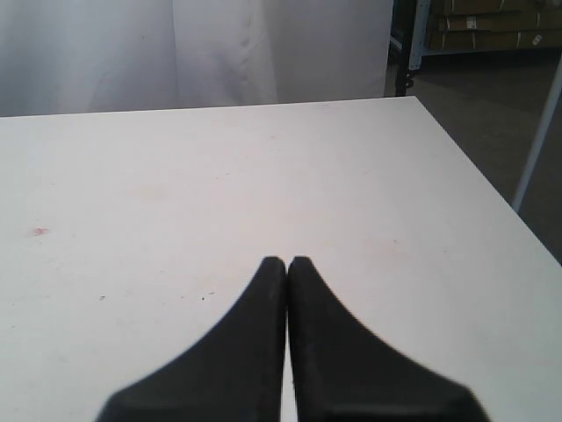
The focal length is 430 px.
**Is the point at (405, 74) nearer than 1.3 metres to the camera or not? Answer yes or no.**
yes

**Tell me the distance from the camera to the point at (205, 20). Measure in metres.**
Looks like 0.760 metres.

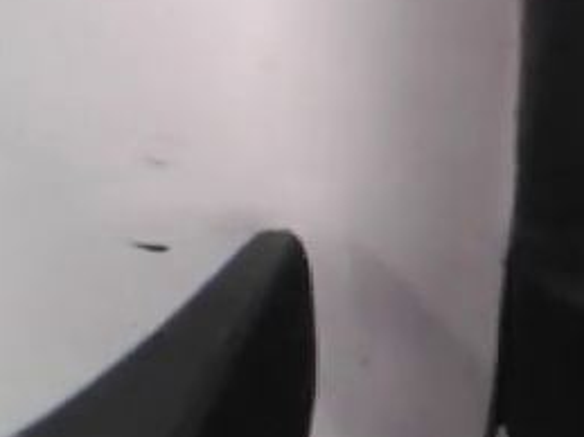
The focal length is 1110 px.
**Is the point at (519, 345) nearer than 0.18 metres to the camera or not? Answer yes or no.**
yes

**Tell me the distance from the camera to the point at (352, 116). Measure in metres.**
Looks like 0.121 metres.

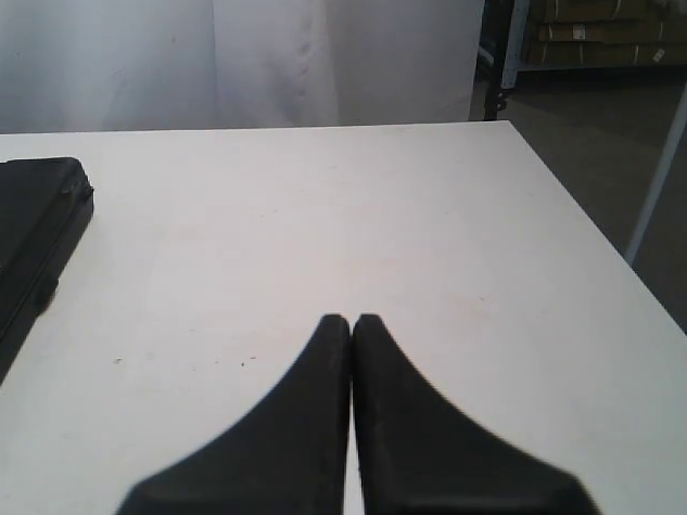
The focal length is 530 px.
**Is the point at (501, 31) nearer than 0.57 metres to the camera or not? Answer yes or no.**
no

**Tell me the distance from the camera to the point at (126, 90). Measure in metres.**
Looks like 0.803 metres.

